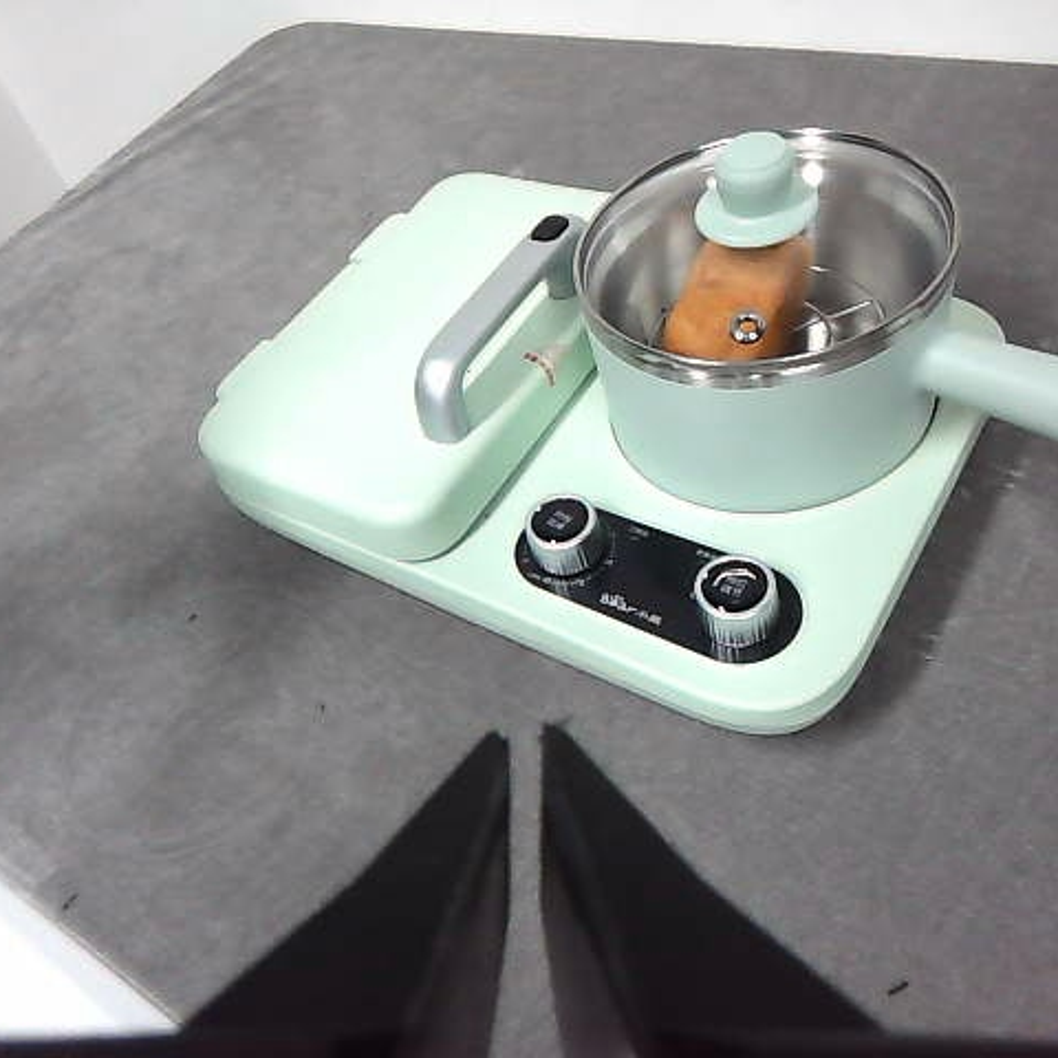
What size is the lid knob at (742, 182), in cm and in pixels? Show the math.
Actual size ≈ 4.3 cm
Edges: (724, 148), (774, 243)
Apparent size = √((774 - 724)² + (243 - 148)²) = 107 px
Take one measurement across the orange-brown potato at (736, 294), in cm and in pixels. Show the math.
Actual size ≈ 5.0 cm
Edges: (686, 286), (801, 305)
Apparent size = √((801 - 686)² + (305 - 286)²) = 117 px
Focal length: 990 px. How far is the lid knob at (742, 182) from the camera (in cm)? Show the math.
Depth = focal length · actual size / apparent size = 990 · 4.3 / 107 = 39.8 cm
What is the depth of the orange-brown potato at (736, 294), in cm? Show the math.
Depth = focal length · actual size / apparent size = 990 · 5.0 / 117 = 42.3 cm
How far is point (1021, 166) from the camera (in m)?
0.632
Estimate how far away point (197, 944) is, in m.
0.435
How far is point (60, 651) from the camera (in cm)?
56.1
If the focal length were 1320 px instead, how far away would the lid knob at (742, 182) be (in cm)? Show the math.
Depth = focal length · actual size / apparent size = 1320 · 4.3 / 107 = 53.0 cm
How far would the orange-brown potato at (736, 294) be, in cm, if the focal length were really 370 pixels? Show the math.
Depth = focal length · actual size / apparent size = 370 · 5.0 / 117 = 15.8 cm
